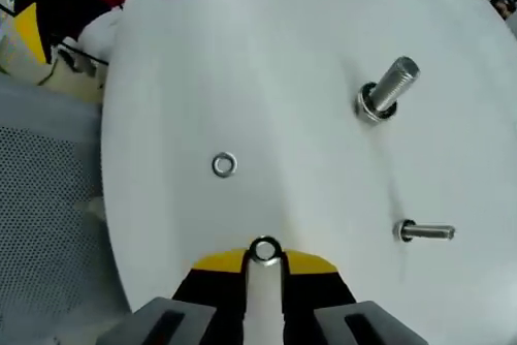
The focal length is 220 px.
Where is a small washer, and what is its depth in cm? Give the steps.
Position in the image: (223, 173)
Opposite edges: (224, 152), (224, 178)
Size in the image = 178 - 152 = 26 px
Physical size ≈ 2.0 cm
Distance from the camera = focal length × physical size / size in the image = 220 × 2.0 / 26 = 16.9 cm
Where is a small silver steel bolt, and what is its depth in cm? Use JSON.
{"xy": [407, 229], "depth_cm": 12.9}
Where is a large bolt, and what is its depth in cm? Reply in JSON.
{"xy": [377, 97], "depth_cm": 14.2}
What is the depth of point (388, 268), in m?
0.136
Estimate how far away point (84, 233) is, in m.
0.150
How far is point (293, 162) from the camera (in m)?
0.162
